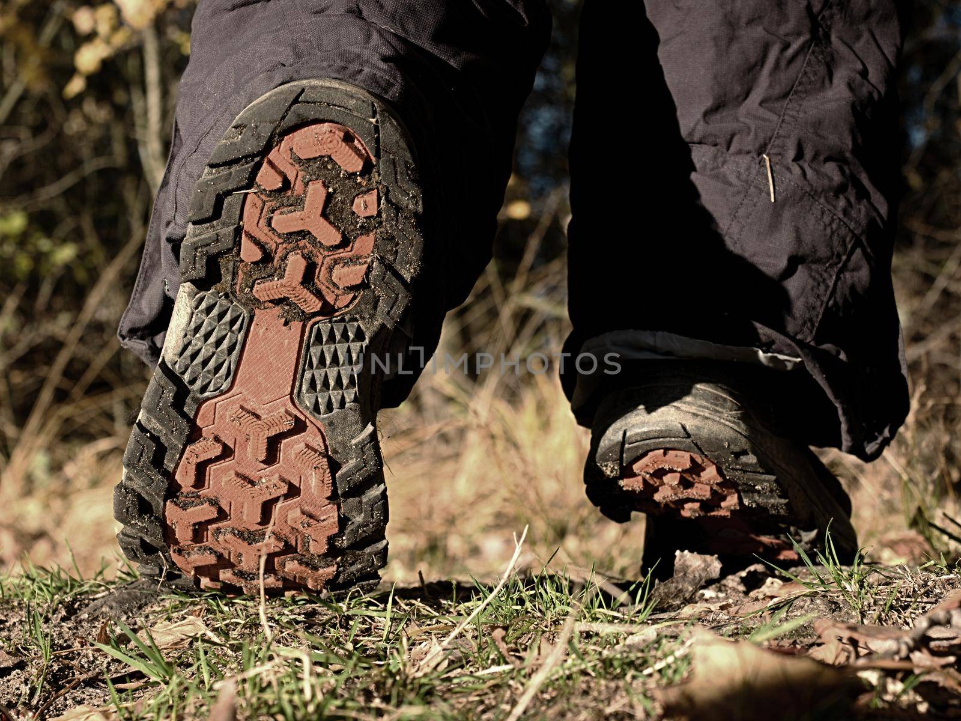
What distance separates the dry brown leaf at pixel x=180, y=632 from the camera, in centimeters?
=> ~73.2cm
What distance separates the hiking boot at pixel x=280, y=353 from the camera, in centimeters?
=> ~71.6cm
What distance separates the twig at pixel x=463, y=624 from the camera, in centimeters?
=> ~67.4cm
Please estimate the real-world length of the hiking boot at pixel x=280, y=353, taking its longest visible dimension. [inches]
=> ~10.7in
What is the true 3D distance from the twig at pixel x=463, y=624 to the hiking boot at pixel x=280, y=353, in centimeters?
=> ~17.2cm
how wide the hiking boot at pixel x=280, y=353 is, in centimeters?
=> ~11.4cm
